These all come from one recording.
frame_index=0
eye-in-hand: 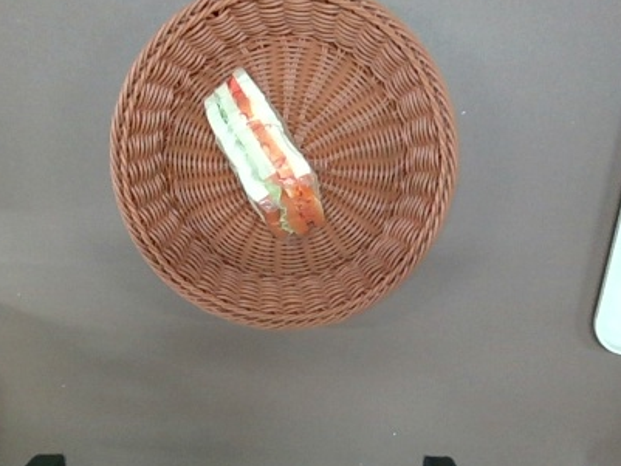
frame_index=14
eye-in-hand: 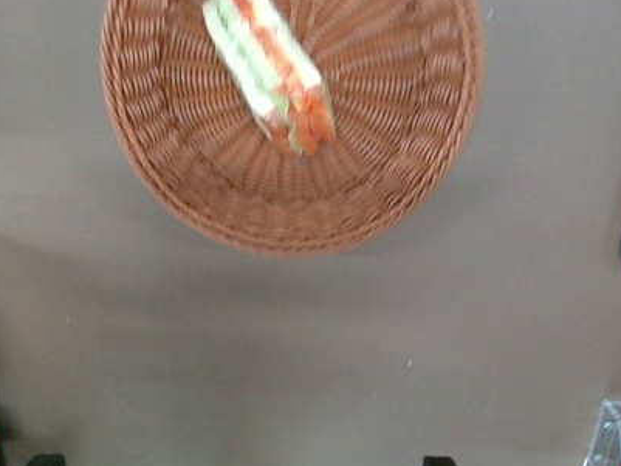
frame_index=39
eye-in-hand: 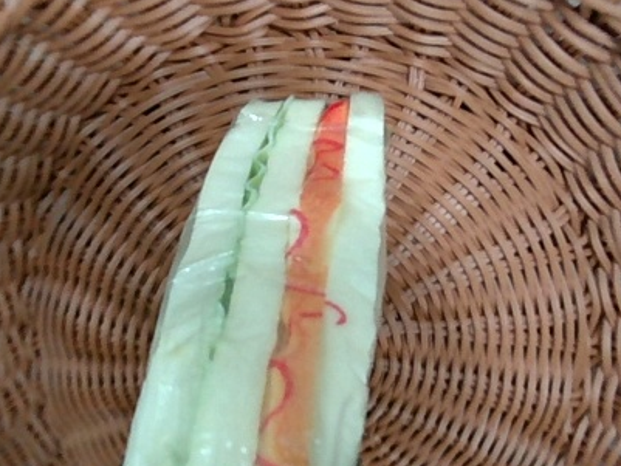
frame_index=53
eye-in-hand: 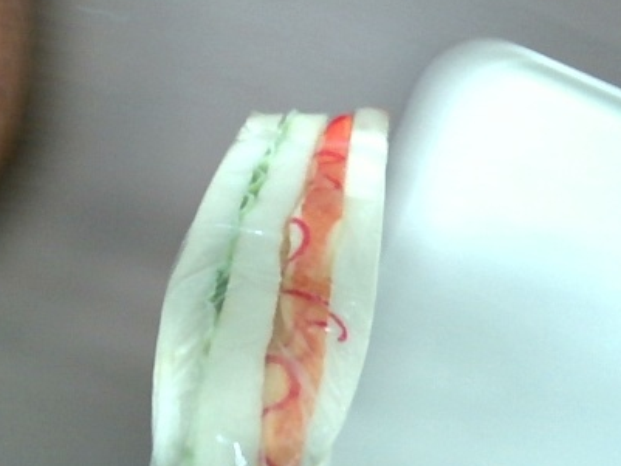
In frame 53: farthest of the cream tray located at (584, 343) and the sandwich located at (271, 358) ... cream tray
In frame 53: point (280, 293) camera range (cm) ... 12.6
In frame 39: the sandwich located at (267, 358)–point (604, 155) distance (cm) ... 13.1
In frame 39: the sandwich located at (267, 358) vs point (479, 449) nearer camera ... sandwich located at (267, 358)
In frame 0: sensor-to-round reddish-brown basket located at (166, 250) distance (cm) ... 53.9
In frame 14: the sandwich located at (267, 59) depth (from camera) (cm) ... 42.1
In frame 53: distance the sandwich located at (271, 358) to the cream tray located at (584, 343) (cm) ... 23.4
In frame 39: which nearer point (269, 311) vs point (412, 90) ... point (269, 311)
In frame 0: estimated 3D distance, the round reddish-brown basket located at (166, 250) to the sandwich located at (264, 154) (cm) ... 14.4
